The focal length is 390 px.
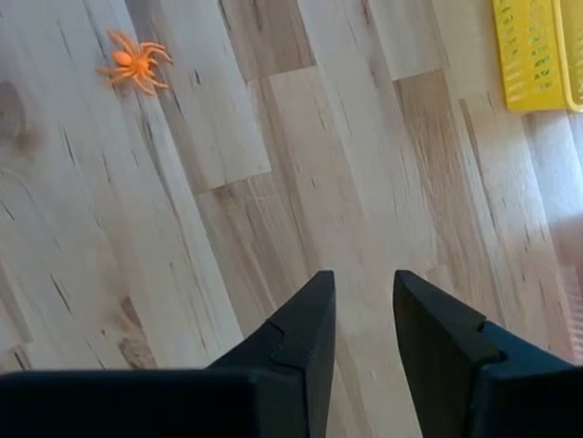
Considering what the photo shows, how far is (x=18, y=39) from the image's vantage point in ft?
0.633

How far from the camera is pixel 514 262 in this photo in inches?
10.10

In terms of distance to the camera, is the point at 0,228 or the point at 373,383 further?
the point at 373,383

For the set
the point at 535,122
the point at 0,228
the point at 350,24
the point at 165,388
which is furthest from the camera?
the point at 535,122

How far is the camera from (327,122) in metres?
0.226

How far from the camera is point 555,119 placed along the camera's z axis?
0.870 ft

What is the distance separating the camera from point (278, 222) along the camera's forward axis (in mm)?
220

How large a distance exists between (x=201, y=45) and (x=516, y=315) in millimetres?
260

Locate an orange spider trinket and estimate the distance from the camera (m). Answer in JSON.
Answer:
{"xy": [134, 61], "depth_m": 0.201}

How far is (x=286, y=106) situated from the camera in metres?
0.221

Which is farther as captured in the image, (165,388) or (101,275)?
(101,275)

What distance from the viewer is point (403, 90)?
237 millimetres

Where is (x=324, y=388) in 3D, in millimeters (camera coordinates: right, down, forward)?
(7, 35, 81)

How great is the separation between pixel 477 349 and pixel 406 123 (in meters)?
0.198

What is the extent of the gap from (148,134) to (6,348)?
0.383 feet

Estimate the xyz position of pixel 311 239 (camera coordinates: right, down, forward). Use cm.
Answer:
(1.2, 1.1, 22.4)

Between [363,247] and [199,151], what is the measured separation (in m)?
0.106

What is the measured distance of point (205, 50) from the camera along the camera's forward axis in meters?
0.211
